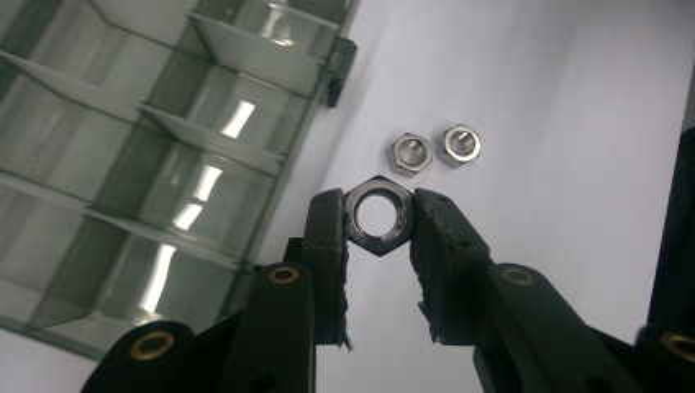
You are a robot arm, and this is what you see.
depth of the spot at (284, 146) 8 inches
depth of the spot at (530, 246) 8 inches
depth of the spot at (674, 102) 9 inches
depth of the spot at (446, 149) 8 inches
depth of the spot at (566, 27) 9 inches
depth of the spot at (572, 262) 8 inches
Now find how far the spot at (530, 246) is from the spot at (566, 27). 6 inches
Can you tell how far the spot at (658, 320) is from the camera? 8 inches
